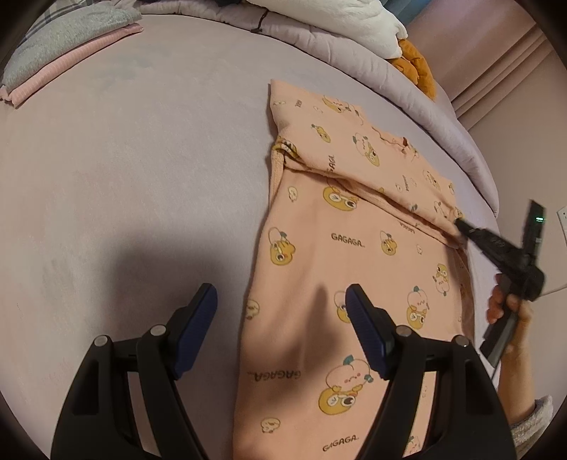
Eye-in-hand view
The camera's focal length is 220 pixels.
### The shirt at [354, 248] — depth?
17.8 cm

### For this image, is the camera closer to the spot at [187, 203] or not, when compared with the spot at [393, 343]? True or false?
False

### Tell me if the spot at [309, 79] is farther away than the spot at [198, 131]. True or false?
True

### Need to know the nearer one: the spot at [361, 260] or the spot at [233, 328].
The spot at [233, 328]

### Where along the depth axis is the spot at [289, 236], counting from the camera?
15.5 cm

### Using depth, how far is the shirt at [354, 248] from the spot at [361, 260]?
1.3 cm

